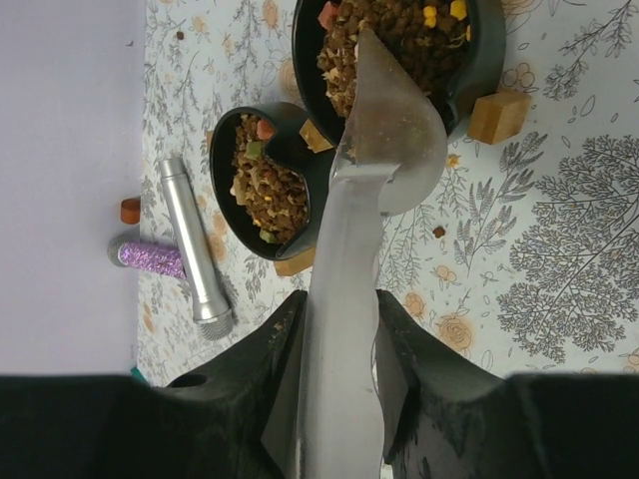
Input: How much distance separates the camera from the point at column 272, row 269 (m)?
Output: approx. 0.482 m
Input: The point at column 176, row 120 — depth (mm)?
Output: approx. 516 mm
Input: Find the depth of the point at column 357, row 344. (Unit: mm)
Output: approx. 127 mm
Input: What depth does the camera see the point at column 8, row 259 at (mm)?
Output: approx. 607 mm
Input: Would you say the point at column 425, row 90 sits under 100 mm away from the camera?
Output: no
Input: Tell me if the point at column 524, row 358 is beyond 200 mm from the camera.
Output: yes
